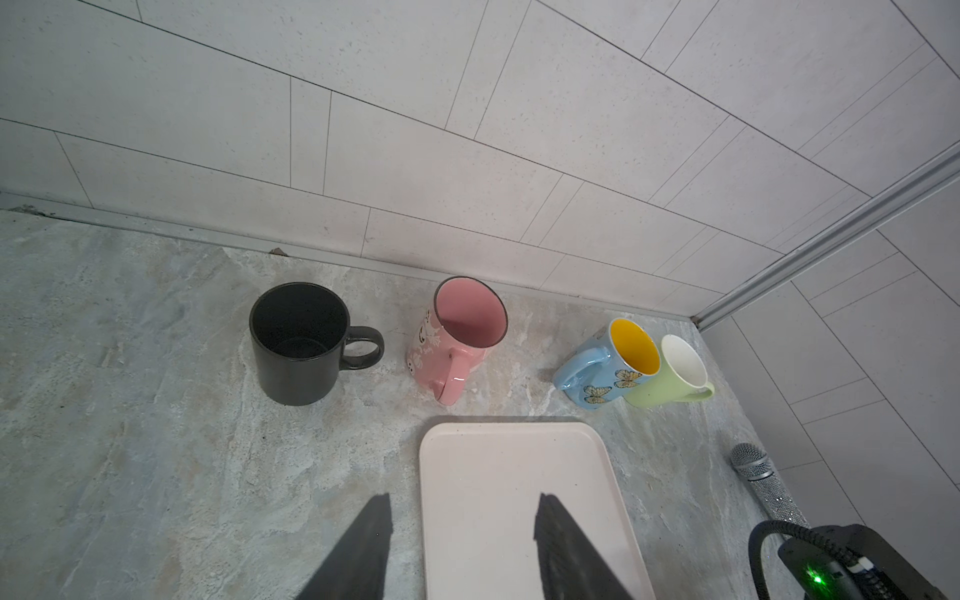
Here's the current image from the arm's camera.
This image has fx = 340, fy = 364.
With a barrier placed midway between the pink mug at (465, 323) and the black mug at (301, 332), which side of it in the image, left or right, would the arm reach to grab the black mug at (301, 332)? Left.
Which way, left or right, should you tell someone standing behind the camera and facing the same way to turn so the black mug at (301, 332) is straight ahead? Left.
